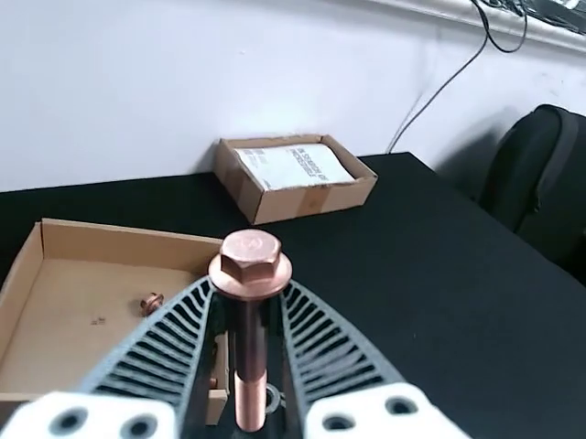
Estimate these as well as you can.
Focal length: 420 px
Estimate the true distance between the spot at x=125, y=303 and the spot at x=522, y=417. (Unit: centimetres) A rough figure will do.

About 37 centimeters

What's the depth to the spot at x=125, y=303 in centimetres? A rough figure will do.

About 34 centimeters

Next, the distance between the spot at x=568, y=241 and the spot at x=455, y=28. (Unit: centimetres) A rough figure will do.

About 79 centimeters

